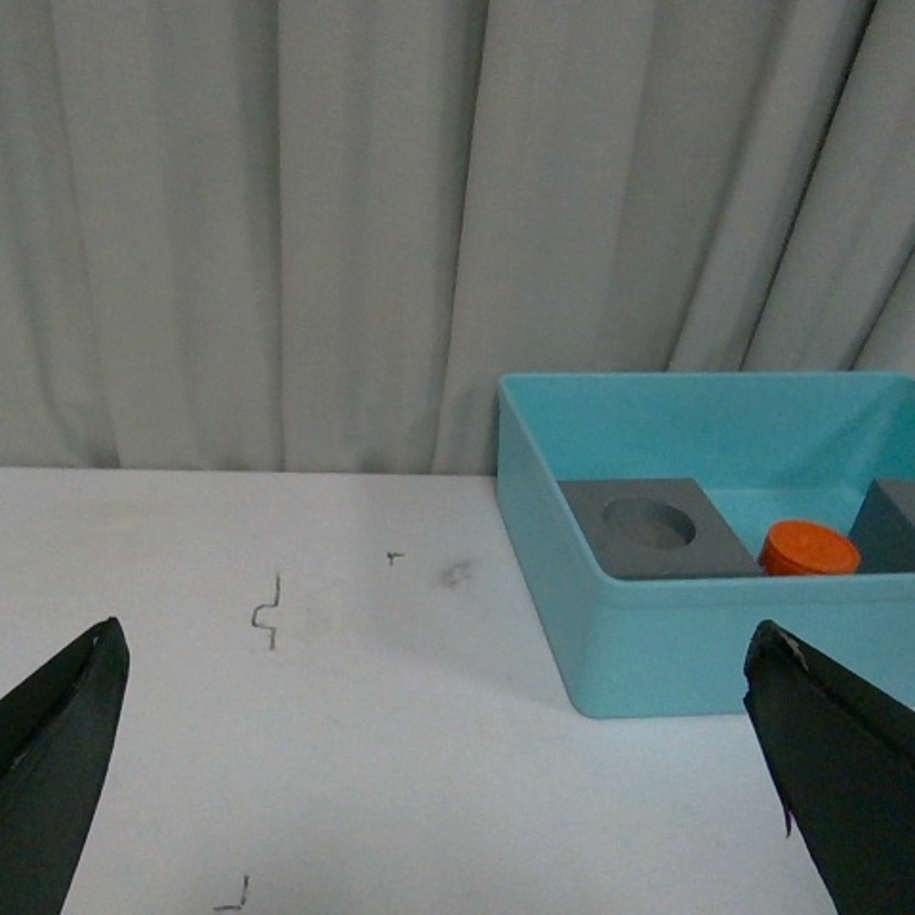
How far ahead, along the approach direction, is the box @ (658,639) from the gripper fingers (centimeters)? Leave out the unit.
20

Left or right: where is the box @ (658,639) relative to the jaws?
right

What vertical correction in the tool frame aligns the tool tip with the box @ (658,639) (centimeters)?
down: 19

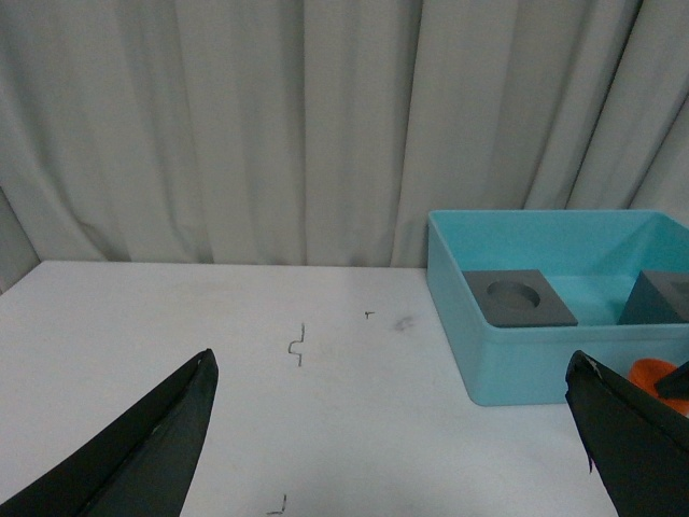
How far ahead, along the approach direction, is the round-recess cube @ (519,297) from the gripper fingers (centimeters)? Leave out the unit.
28

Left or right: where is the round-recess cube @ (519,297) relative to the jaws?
right

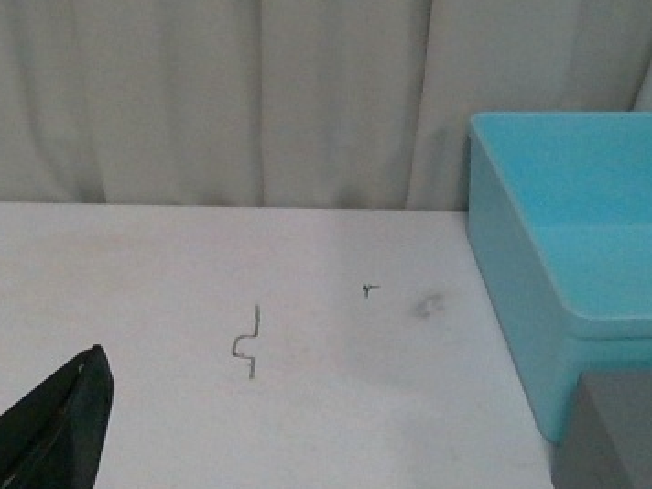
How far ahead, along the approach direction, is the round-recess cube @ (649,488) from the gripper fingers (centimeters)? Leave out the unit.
12

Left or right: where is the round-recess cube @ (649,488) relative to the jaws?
right

